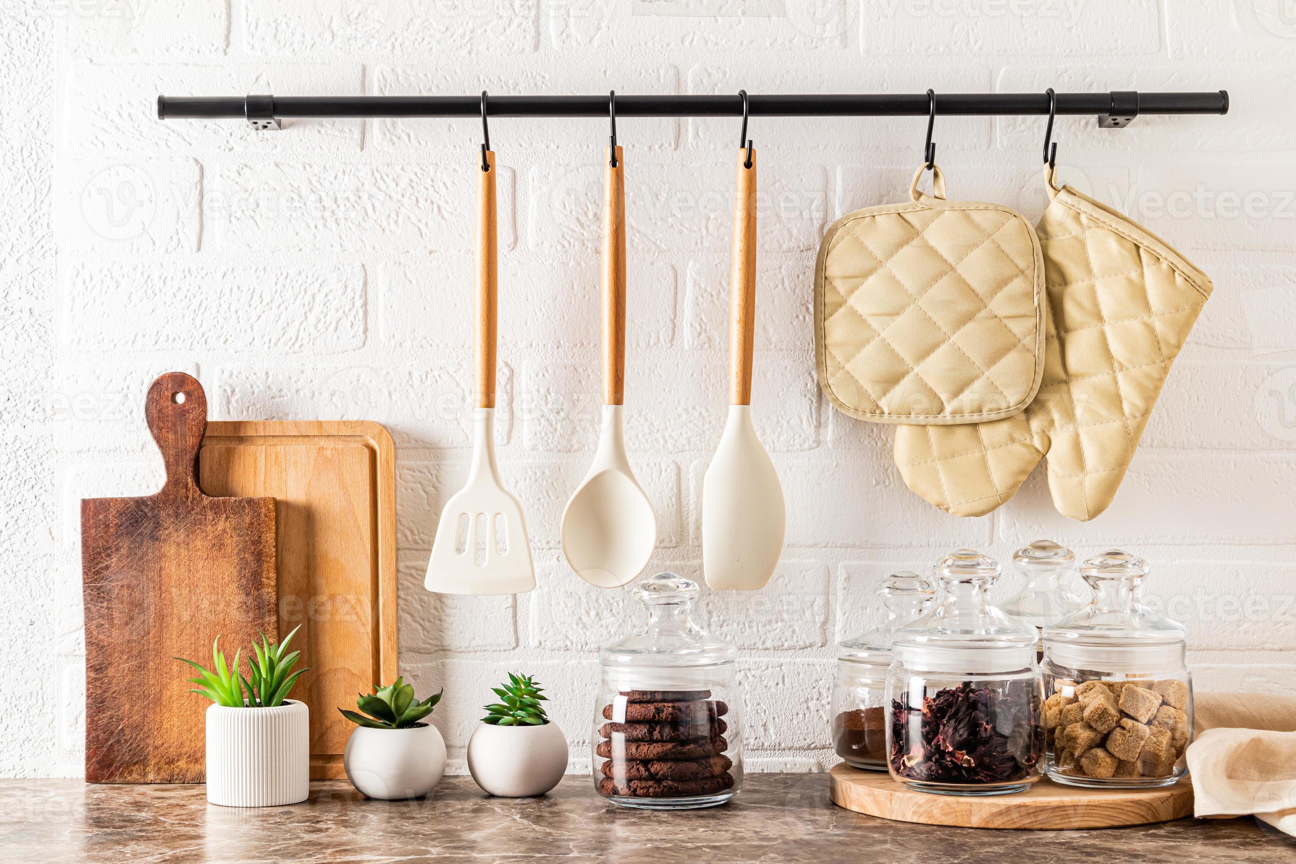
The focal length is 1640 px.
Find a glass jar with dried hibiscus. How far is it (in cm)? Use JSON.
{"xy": [964, 689], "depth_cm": 111.5}
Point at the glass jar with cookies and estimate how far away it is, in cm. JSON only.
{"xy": [669, 710], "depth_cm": 114.3}
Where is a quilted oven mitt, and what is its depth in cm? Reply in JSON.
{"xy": [1081, 370], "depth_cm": 125.2}
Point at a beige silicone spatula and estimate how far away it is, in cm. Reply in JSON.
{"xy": [481, 501], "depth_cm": 125.2}
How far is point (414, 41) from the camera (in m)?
1.301
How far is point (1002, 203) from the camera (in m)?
1.296
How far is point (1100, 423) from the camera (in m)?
1.242
